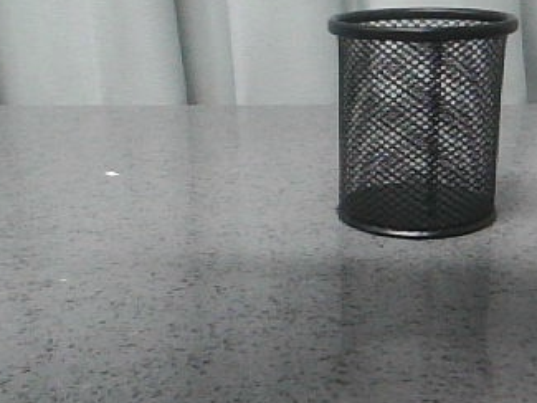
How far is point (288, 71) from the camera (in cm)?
66.2
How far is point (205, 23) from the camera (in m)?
0.69
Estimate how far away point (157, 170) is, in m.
0.69
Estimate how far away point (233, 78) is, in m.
0.70
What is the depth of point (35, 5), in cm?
68.4
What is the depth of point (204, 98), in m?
0.71
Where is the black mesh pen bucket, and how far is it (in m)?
(428, 172), 0.371 m
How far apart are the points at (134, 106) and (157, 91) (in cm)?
2.3
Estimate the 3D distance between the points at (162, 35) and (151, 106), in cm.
5.8
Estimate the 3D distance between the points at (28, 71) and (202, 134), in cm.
15.6
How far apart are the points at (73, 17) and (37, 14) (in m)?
0.03
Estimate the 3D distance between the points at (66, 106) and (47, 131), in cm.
3.0
